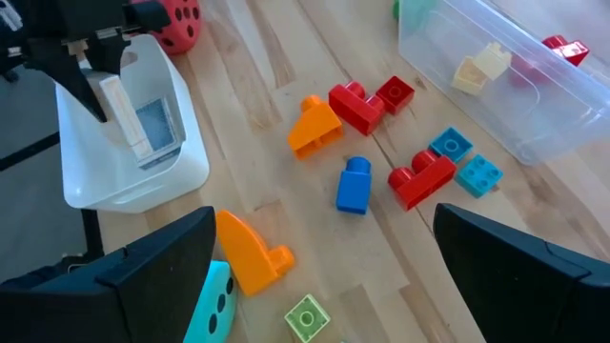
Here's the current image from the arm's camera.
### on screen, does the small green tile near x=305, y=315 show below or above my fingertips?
In the picture, the small green tile near x=305, y=315 is below the fingertips.

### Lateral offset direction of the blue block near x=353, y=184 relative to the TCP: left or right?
Should be right.

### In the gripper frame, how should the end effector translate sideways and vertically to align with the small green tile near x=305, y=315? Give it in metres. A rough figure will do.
Shift 0.01 m to the left and 0.19 m down.

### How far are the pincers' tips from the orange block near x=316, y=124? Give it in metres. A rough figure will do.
My estimate: 0.26 m.

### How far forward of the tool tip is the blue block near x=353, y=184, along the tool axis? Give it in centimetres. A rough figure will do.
About 20 cm, forward only.

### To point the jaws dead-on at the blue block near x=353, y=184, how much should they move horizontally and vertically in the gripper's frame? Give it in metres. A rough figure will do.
The alignment correction needed for the blue block near x=353, y=184 in the end effector's frame is 0.04 m to the right and 0.07 m down.

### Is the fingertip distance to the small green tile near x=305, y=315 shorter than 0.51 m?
yes

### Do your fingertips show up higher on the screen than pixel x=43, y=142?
No.

